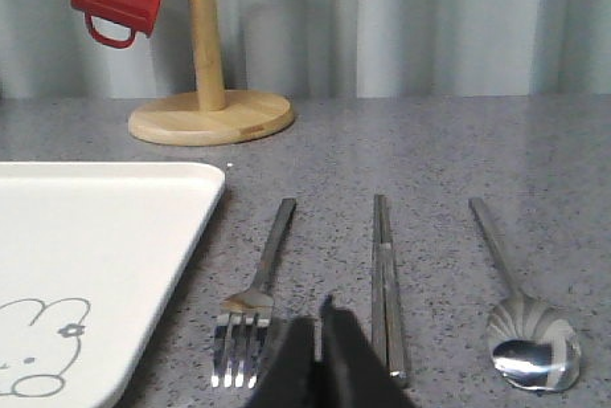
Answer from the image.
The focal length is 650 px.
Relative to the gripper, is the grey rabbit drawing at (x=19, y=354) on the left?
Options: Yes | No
Yes
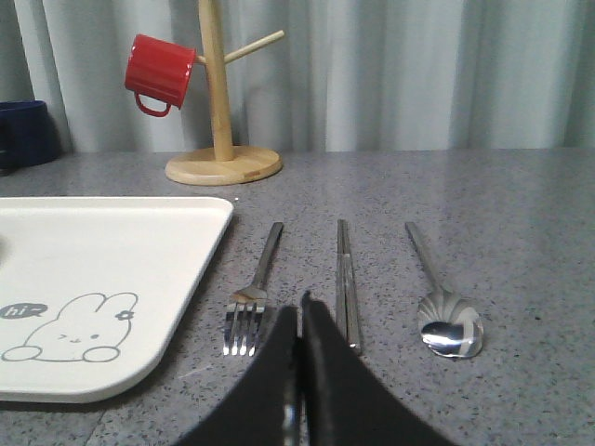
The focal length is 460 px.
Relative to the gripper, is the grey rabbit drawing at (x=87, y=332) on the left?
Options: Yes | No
Yes
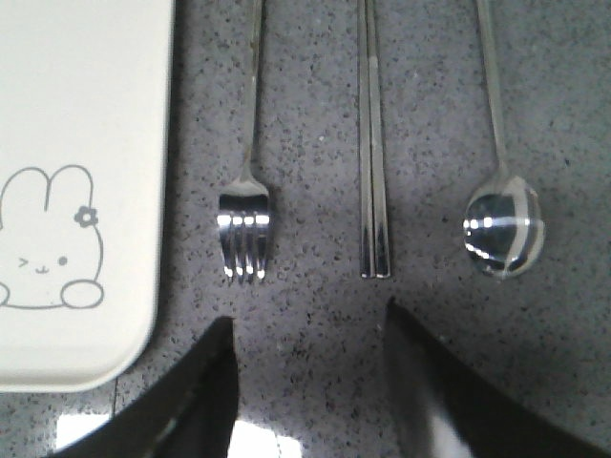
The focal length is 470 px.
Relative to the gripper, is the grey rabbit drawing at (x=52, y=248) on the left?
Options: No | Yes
Yes
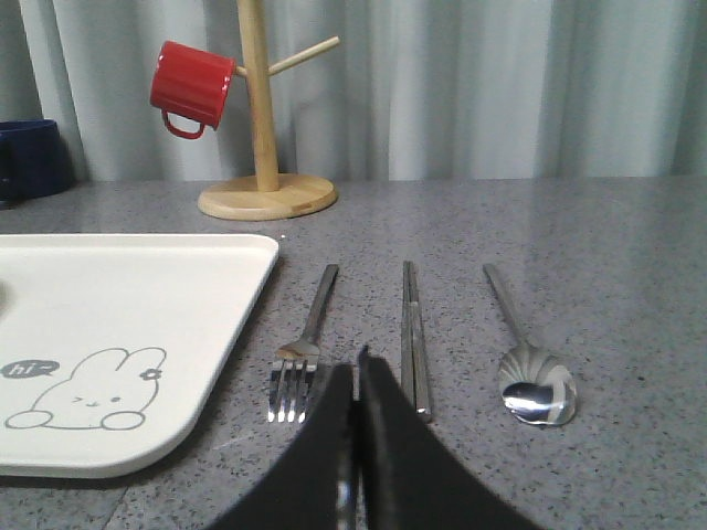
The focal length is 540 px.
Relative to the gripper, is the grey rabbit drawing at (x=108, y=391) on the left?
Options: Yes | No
Yes
